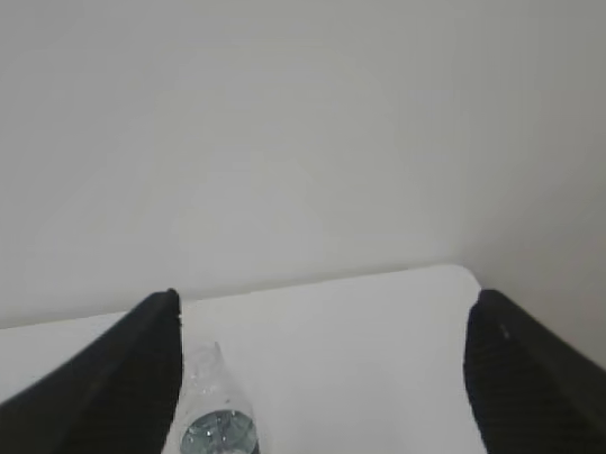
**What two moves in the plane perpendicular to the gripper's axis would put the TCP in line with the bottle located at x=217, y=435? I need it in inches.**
left 2.7 / down 9.5

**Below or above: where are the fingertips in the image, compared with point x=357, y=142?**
below

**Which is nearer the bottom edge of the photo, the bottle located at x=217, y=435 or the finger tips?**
the bottle located at x=217, y=435

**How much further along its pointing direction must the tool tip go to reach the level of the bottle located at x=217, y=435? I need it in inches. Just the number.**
7.4

